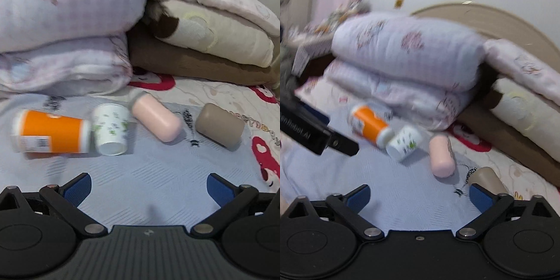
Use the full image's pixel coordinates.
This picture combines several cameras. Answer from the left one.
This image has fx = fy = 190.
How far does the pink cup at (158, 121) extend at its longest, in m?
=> 0.114 m
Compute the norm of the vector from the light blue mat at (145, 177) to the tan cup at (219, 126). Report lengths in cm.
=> 20.0 cm
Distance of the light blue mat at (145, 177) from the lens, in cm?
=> 33.8 cm
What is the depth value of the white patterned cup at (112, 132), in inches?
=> 12.5 in
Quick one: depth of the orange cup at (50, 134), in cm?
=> 27.5 cm
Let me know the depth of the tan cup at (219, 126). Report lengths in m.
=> 0.397 m
